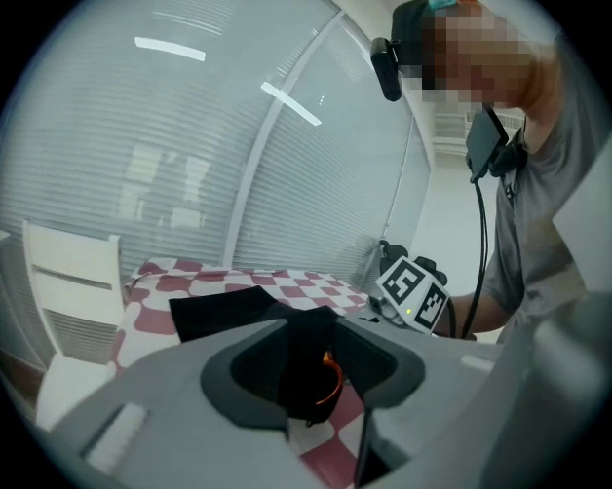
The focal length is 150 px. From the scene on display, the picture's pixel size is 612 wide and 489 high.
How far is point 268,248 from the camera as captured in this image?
23.10 inches

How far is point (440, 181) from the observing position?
158.3 cm

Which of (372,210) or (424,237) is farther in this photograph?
(424,237)

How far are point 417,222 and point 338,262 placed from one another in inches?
64.08

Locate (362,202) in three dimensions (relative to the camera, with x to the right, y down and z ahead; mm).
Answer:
(341, -261, 847)

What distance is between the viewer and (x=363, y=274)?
1161 mm

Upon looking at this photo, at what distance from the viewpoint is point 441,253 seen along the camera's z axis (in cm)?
154.2

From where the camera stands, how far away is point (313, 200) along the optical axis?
638 mm

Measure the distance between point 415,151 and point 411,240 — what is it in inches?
44.70

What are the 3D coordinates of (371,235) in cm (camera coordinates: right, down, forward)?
(48.9, -7.0, 103.7)

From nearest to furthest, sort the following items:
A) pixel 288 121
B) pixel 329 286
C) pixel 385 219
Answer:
pixel 288 121 → pixel 329 286 → pixel 385 219

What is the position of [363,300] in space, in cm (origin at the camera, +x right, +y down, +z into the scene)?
(24.1, 23.8, 57.5)

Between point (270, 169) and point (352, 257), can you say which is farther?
point (352, 257)

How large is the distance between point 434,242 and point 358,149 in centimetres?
179.7

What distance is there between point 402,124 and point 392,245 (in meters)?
1.050

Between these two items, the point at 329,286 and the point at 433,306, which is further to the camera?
the point at 329,286

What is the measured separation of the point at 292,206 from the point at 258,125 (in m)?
0.322

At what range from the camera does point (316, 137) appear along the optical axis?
0.541m

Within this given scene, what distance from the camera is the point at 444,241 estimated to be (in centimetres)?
152.8

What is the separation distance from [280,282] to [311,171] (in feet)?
1.532

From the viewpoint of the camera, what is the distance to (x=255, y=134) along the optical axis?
1.336ft

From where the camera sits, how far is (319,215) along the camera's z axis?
68.6 cm

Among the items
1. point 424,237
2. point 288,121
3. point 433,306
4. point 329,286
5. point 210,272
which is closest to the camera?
point 433,306
